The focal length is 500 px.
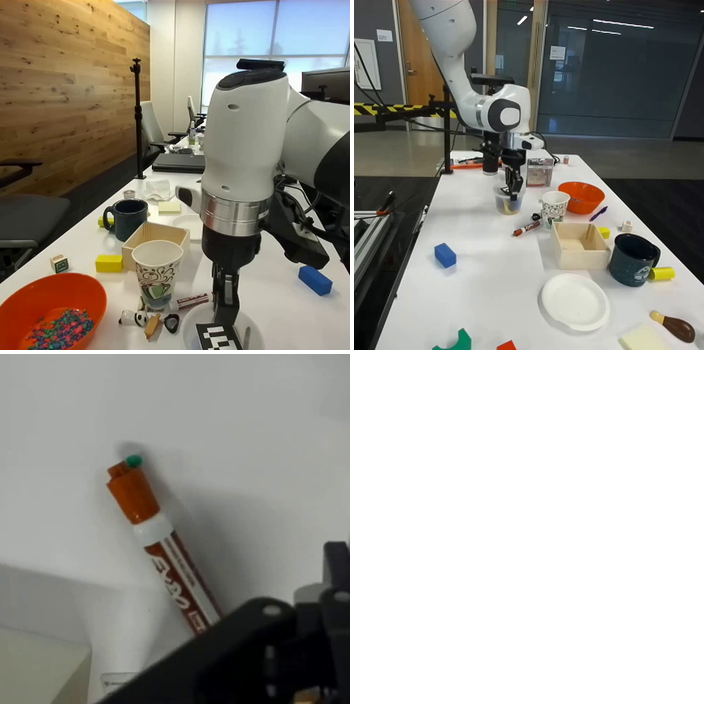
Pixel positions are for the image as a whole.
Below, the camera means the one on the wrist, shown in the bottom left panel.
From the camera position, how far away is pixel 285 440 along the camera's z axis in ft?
0.74

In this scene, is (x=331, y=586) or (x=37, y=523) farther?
(x=37, y=523)

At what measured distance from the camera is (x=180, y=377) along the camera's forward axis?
228mm

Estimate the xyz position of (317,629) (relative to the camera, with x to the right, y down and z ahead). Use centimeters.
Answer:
(3.4, 2.4, 11.8)

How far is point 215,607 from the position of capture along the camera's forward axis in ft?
0.86

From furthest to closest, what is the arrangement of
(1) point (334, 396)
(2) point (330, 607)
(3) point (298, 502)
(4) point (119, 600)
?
(4) point (119, 600) → (3) point (298, 502) → (1) point (334, 396) → (2) point (330, 607)

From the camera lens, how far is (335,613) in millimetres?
115

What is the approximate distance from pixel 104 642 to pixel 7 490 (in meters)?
0.10

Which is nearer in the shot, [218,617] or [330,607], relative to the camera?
[330,607]

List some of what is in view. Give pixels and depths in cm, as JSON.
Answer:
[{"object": "brown marker", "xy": [180, 579], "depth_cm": 25.1}]

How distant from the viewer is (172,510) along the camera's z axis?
0.26 meters

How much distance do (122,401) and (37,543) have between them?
0.301 ft

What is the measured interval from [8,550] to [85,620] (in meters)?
0.06

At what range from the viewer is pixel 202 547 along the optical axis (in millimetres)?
260

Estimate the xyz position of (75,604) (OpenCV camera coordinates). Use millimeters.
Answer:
(-52, 41, 292)

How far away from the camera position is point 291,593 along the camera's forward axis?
0.26 meters

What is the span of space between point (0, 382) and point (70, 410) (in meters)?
0.03

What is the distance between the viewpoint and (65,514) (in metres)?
0.27
